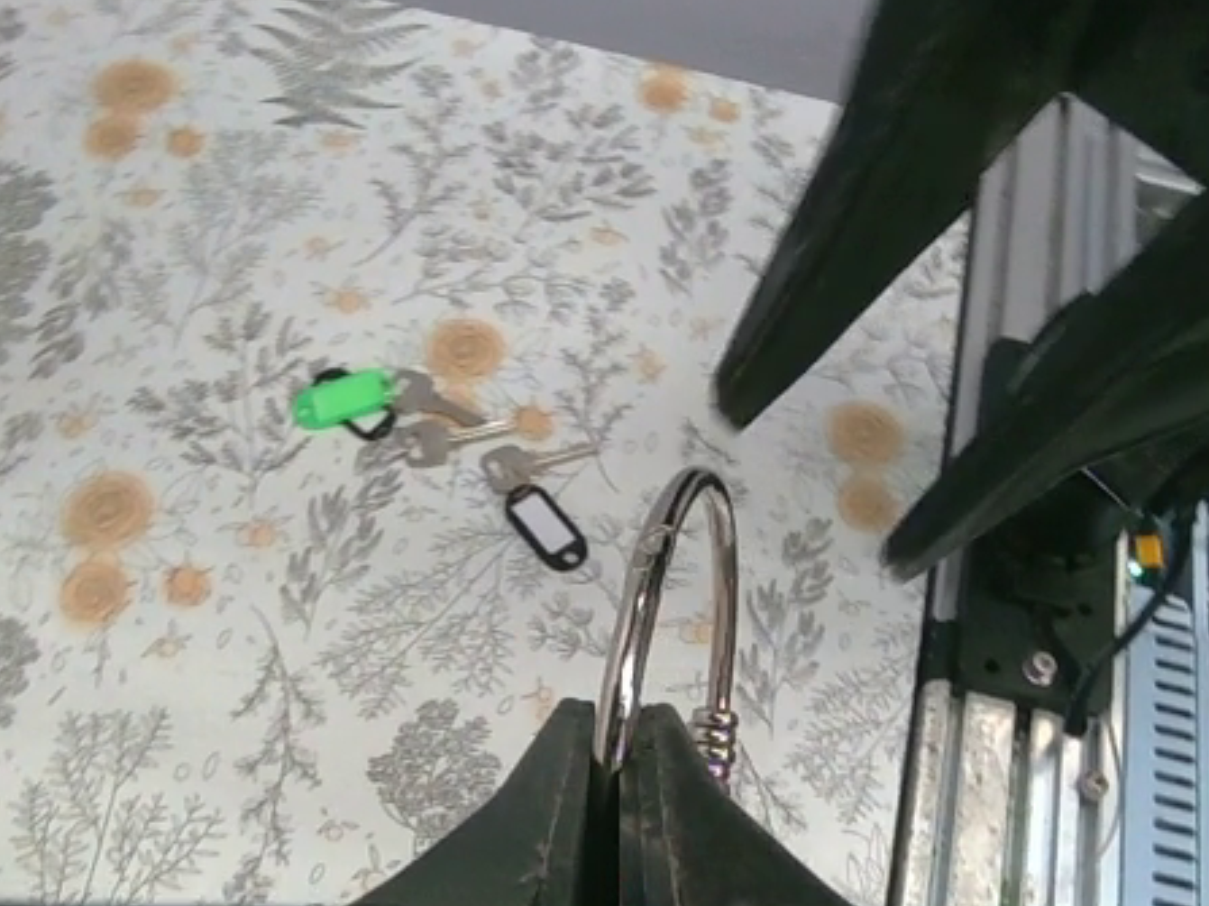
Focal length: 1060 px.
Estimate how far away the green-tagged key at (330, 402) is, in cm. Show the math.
Actual size ~ 4.8 cm
Endpoints: (293, 415), (391, 383)
Apparent size = sqrt((391 - 293)**2 + (415 - 383)**2) = 103 px
Depth = focal length * actual size / apparent size = 1060 * 4.8 / 103 = 49.4 cm
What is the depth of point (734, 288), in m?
0.56
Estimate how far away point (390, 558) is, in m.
0.47
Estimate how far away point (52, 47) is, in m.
0.60
